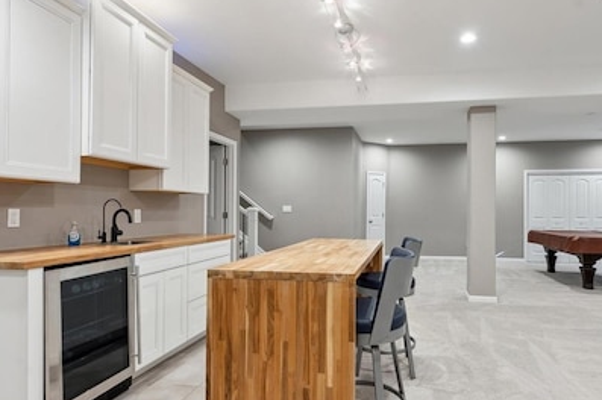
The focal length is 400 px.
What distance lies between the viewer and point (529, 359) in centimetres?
288

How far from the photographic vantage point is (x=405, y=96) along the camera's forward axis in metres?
4.75

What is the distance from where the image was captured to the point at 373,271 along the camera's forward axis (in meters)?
3.24

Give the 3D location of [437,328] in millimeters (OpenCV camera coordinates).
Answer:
(1328, 1238, 3754)

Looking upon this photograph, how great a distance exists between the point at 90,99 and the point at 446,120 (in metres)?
4.80

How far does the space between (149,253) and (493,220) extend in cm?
406

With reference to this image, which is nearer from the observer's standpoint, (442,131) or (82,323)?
(82,323)

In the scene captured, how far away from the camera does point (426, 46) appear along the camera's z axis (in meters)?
3.84

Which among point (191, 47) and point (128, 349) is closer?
point (128, 349)

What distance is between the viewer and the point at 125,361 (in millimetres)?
2517

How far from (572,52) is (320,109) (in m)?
2.82

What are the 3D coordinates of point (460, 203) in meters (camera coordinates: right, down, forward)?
(3.48, 0.08, 8.42)

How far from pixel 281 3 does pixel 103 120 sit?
154cm

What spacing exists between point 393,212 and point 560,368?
20.5 feet

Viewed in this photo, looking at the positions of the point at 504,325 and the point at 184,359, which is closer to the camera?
the point at 184,359

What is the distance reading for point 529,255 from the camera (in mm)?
8181

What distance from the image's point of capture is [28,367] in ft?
6.34

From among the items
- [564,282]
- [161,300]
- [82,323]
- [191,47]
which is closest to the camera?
[82,323]

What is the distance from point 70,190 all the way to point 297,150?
4554 millimetres

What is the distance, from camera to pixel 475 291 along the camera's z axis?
4869 millimetres

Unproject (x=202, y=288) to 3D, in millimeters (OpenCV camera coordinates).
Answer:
(-777, 717, 3315)

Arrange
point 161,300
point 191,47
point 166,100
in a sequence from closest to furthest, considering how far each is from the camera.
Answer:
point 161,300
point 166,100
point 191,47

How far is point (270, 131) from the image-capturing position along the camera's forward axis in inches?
285
